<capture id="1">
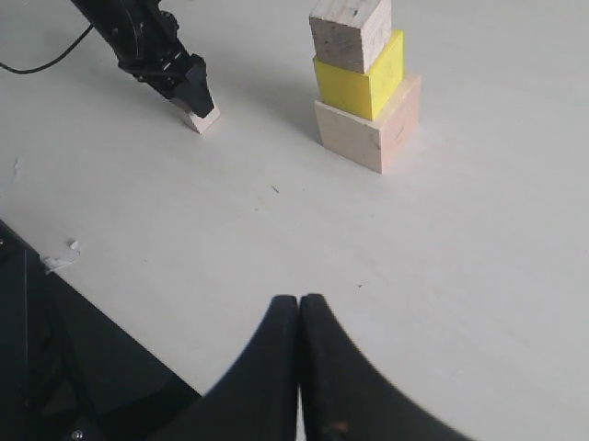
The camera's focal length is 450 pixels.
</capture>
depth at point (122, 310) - 485 mm.
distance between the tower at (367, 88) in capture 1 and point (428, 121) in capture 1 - 148 mm.
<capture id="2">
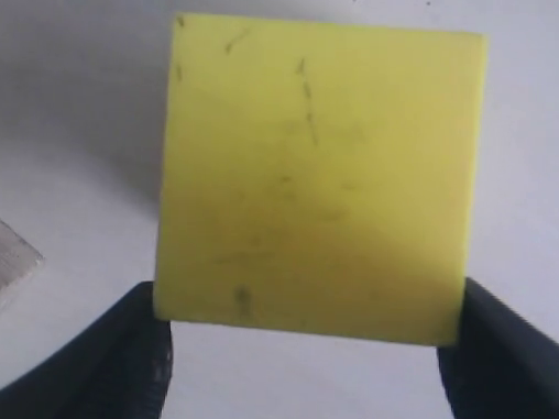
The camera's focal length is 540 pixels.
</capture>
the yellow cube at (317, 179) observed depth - 94 mm.
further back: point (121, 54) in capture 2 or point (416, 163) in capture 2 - Point (121, 54) in capture 2.
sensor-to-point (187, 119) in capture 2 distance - 95 mm.
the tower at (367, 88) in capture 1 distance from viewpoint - 404 mm.
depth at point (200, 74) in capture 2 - 94 mm.
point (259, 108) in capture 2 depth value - 93 mm.
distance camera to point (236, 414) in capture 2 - 181 mm.
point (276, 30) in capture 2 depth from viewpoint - 92 mm.
